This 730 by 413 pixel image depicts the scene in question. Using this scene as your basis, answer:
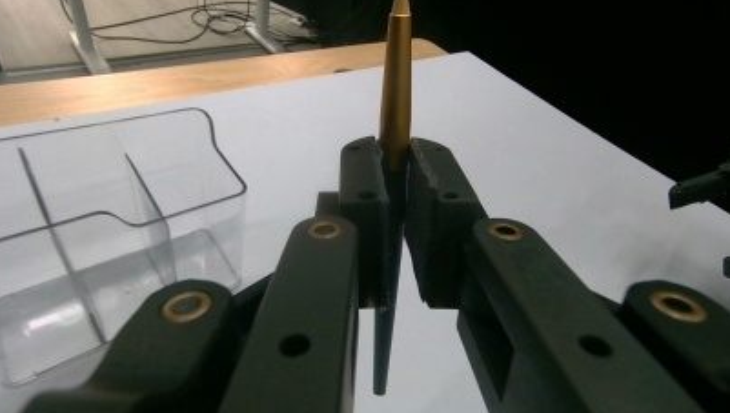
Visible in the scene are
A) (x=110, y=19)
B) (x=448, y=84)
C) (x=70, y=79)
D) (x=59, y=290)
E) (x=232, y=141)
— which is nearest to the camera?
(x=59, y=290)

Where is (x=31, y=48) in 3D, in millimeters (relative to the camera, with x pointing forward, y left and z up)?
(1521, 1284, 611)

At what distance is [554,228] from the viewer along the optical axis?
1.271ft

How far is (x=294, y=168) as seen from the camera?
1.184 feet

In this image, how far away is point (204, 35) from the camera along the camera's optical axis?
193.4cm

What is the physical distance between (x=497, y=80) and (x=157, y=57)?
62.68 inches

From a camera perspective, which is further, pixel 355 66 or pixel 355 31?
pixel 355 31

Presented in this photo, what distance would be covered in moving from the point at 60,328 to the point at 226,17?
2289mm

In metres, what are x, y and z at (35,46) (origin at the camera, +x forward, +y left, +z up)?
(1.535, 1.281, 0.624)

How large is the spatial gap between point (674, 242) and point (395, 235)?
449 mm

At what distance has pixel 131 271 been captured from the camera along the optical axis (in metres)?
0.192

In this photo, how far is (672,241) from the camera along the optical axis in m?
0.424

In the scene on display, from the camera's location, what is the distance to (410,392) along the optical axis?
0.783 ft

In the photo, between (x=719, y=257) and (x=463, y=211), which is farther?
(x=719, y=257)

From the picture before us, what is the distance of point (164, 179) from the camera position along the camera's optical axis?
236mm

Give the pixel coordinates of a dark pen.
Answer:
[395,217]

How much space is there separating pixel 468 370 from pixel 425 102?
35.2cm

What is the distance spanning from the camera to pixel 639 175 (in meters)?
0.517
